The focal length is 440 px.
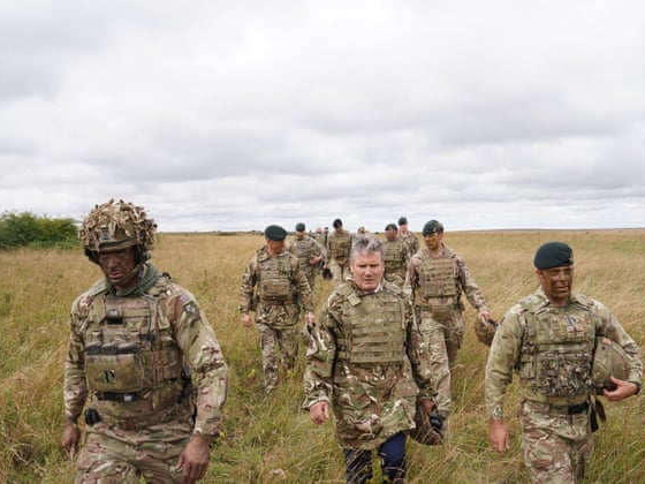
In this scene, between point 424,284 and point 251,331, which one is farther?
point 251,331

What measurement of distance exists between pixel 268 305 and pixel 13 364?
323 centimetres

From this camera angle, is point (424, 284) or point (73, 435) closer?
point (73, 435)

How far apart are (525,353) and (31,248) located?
968 inches

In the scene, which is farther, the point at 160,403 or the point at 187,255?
the point at 187,255

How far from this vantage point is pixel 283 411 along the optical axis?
4591 mm

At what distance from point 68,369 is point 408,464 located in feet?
8.50

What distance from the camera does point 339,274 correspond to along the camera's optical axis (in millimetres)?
12038

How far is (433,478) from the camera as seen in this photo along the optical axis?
342 cm

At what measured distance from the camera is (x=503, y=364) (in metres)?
2.80

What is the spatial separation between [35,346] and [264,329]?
10.5ft

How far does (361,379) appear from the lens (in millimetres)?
3013

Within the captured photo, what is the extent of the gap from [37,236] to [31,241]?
50 centimetres

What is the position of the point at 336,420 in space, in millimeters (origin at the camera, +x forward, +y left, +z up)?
(3105, -104, -1248)

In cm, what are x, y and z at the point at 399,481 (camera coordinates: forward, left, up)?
(288, -50, -157)

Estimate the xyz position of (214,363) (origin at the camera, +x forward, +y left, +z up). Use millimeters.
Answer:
(2369, 564, -642)

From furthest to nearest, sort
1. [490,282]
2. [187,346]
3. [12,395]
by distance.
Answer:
[490,282], [12,395], [187,346]

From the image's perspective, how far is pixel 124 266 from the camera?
2.50 metres

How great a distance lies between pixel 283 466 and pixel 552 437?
2.07 meters

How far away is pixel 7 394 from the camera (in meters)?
4.55

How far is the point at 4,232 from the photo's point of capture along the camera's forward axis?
22.9m

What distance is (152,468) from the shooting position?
8.07 ft

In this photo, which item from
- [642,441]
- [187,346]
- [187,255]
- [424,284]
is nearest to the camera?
[187,346]
